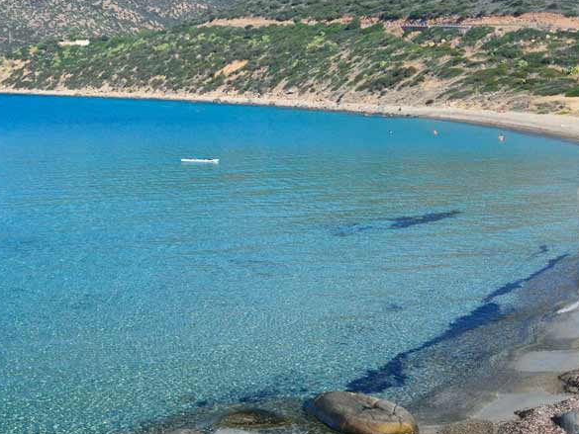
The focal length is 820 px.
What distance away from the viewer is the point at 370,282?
17.9 m

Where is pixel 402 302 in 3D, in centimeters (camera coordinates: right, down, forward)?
(224, 169, 1642)

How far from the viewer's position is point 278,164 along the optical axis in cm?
3869

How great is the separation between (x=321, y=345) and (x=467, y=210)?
1413 cm

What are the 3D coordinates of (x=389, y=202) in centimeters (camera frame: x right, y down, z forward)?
(344, -51, 2849)

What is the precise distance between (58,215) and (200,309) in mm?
11646

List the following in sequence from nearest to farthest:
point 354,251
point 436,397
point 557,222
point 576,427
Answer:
point 576,427 → point 436,397 → point 354,251 → point 557,222

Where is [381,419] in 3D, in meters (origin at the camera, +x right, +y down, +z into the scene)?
(1.14, 2.52, 10.27)

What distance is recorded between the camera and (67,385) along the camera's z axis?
1202 centimetres

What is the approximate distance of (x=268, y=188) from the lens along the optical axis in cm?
3130

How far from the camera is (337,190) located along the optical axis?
102 feet

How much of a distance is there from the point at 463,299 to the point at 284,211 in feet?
35.4

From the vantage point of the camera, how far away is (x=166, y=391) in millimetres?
11839

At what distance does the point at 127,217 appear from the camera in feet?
83.6

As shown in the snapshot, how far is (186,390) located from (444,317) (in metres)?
5.65

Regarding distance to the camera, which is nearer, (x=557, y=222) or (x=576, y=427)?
(x=576, y=427)

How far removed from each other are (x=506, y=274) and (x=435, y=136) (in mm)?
35198

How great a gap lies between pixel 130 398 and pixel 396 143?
38.9 m

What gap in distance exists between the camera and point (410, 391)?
11899mm

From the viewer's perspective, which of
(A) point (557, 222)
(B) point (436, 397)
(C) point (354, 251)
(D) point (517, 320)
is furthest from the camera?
(A) point (557, 222)

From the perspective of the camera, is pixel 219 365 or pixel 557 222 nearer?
pixel 219 365

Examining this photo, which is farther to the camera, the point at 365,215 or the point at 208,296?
the point at 365,215

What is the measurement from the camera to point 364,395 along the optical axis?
435 inches
